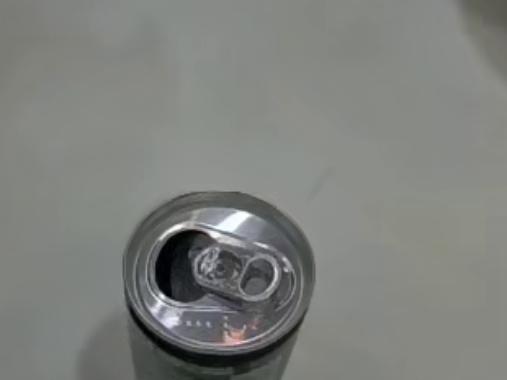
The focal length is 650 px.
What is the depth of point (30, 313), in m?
0.27
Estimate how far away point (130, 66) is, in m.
0.36
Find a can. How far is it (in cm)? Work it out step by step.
Position in the image: (216, 307)
Opposite edges: (130, 326), (300, 326)
Size in pixels = 300 - 130 = 170 px
Physical size: about 4.6 cm
Distance from the camera = focal length * physical size / size in pixels = 650 * 4.6 / 170 = 17.6 cm
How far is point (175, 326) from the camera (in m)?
0.17
